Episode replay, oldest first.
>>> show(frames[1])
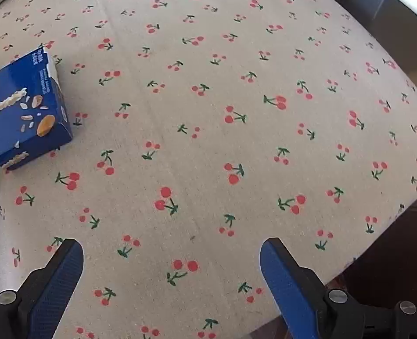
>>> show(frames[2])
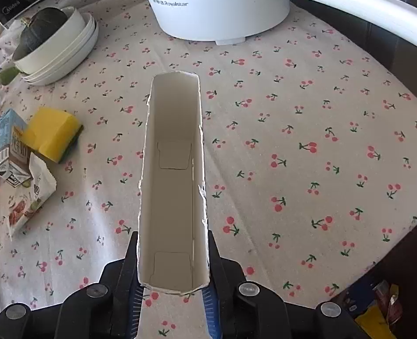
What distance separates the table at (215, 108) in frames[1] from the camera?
18.4 cm
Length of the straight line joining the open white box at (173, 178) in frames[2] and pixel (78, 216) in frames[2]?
21.7 cm
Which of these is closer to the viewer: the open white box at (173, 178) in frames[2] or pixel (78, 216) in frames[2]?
the open white box at (173, 178) in frames[2]
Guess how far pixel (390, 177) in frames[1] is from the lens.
17.0 cm
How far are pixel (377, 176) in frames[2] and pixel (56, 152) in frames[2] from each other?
34.9 cm
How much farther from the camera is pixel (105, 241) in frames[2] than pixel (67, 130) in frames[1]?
7.5 cm
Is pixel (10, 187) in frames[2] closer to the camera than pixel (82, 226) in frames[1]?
no
